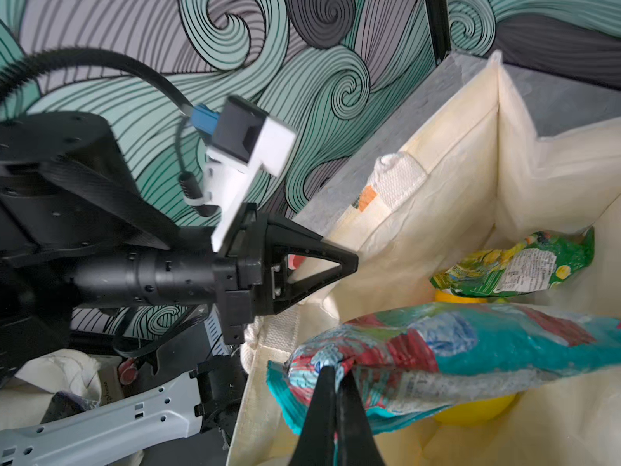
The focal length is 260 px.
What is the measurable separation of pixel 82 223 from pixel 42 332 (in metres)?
0.075

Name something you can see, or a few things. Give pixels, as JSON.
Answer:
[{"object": "glossy teal snack packet", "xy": [476, 347]}]

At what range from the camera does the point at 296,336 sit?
22.5 centimetres

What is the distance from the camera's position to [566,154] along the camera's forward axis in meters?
0.143

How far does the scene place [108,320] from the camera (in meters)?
0.629

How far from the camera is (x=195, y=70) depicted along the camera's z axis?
17.56 inches

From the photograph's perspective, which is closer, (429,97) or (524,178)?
(524,178)

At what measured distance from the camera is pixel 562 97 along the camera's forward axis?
414 millimetres

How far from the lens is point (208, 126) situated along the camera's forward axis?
16.8cm

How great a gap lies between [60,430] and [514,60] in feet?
2.955

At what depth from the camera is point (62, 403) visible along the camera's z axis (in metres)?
0.478

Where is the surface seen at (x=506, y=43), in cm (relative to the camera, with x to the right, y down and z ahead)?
(40.1, -36.3, 49.4)

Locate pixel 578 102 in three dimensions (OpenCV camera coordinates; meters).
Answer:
(0.452, -0.206, 0.397)

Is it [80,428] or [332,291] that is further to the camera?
[80,428]

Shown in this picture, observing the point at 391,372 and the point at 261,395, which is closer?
the point at 391,372

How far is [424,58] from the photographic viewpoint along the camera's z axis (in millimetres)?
637

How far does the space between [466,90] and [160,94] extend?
1.494 ft

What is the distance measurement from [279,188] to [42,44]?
411mm
